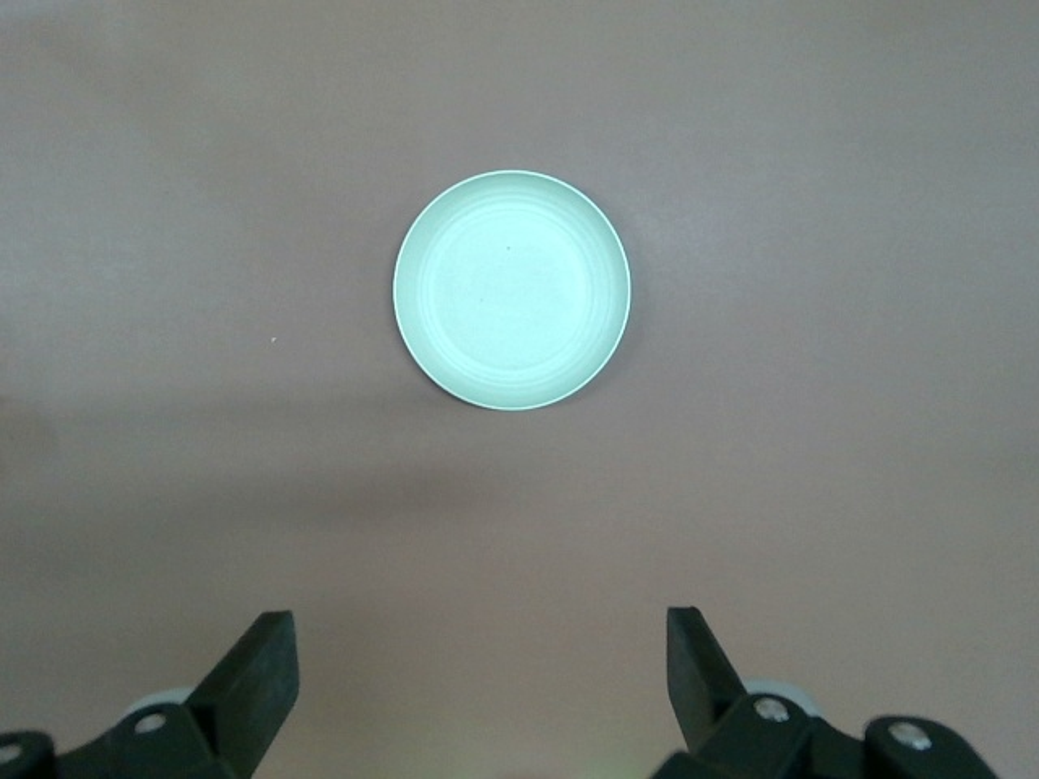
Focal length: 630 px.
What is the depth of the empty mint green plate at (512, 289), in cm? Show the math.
Actual size ≈ 22.9 cm
Edge pixels: (512, 171), (512, 411)
Size in pixels = 411 − 171 = 240 px
Distance from the camera = focal length × actual size / size in pixels = 630 × 22.9 / 240 = 60.1 cm
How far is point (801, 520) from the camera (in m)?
0.653
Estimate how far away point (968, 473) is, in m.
0.648
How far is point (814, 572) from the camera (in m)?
0.662
